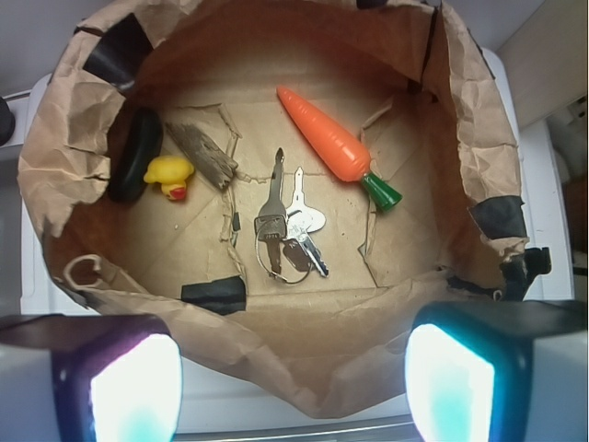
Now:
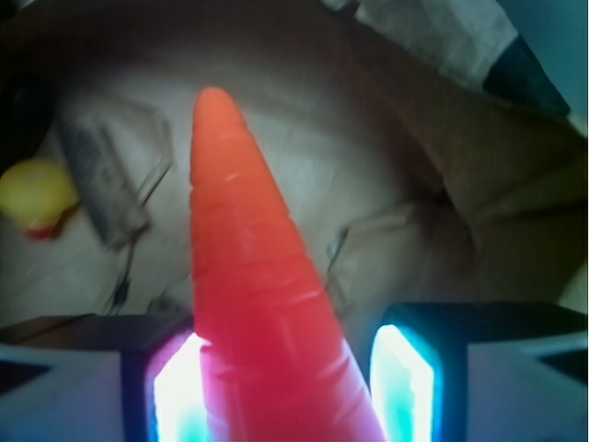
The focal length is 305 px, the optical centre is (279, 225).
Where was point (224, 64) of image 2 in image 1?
[247, 67]
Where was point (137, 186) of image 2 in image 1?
[224, 150]
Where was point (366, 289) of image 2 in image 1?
[391, 166]
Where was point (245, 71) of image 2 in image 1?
[259, 65]
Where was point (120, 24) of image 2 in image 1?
[185, 66]
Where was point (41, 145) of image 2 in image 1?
[162, 150]
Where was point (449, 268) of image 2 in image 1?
[439, 128]
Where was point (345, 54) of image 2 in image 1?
[310, 28]
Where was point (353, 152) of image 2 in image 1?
[342, 86]
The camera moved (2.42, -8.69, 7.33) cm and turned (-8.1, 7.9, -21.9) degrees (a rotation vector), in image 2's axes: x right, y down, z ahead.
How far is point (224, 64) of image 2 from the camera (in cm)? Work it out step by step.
Same point in image 1: (247, 67)
Lens distortion: small
With the camera's turn undone = (247, 67) rotated by (8.1, -7.9, 21.9) degrees = (277, -3)
Parallax in y = -3 - 64 = -67 px
Pixels from centre = -3 - 225 = -228 px
Depth = (focal length * move down - pixels from centre * move ahead) / parallax = (305 * (-8.69) - (-228) * 7.33) / (-67) = (-2650.45 - (-1671.24)) / (-67) = -979.21 / (-67) = 14.6 cm
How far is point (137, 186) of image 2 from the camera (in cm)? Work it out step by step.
Same point in image 1: (224, 150)
Lens distortion: small
With the camera's turn undone = (224, 150) rotated by (8.1, -7.9, 21.9) degrees = (220, 75)
Parallax in y = 75 - 186 = -111 px
Pixels from centre = 75 - 225 = -150 px
Depth = (focal length * move down - pixels from centre * move ahead) / parallax = (305 * (-8.69) - (-150) * 7.33) / (-111) = (-2650.45 - (-1099.5)) / (-111) = -1550.95 / (-111) = 14.0 cm
